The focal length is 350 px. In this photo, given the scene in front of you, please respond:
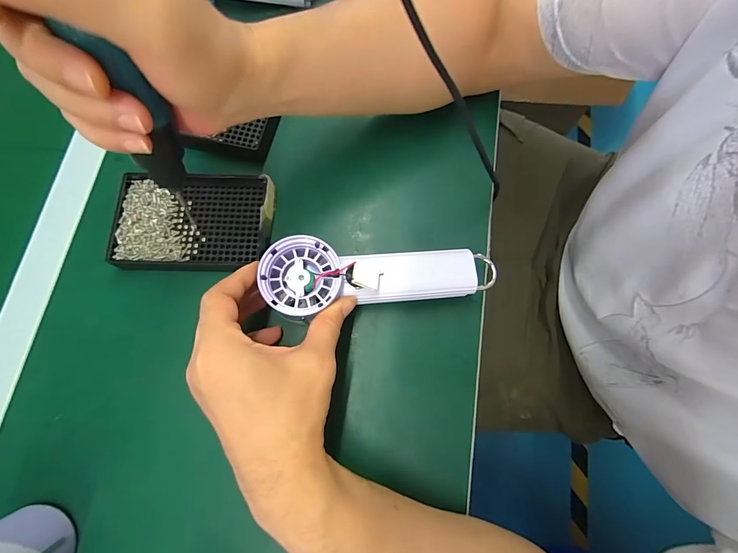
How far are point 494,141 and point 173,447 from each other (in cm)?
41.9

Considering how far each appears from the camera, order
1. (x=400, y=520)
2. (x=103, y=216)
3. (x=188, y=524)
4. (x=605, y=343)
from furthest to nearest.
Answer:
(x=605, y=343) > (x=103, y=216) > (x=188, y=524) > (x=400, y=520)

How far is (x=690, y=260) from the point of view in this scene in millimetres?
261

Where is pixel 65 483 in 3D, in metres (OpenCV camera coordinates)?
(-0.249, 0.170, 0.285)

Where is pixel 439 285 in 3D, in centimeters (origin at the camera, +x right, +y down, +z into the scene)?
(5.9, 0.7, 28.8)

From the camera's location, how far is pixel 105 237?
1.041 ft

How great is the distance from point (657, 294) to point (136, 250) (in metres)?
0.455

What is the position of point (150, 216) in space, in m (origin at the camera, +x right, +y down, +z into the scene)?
(-0.201, -0.055, 0.319)

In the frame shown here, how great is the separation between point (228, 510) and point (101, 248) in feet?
0.847

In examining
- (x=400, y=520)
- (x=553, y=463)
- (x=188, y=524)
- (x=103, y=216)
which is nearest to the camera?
(x=400, y=520)

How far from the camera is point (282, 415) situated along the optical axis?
0.667 feet

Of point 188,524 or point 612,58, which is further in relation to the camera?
point 188,524

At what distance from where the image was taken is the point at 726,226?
229 mm

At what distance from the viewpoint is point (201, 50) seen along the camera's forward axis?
161 millimetres

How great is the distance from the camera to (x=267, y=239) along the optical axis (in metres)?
0.328

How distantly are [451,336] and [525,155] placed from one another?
0.337 m

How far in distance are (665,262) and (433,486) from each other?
25.9 centimetres

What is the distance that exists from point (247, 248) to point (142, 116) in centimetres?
15.8

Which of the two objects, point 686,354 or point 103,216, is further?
point 103,216

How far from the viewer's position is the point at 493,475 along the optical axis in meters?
0.985

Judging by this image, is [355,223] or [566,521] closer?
[355,223]

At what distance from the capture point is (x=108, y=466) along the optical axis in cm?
29.2

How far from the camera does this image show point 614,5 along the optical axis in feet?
0.716
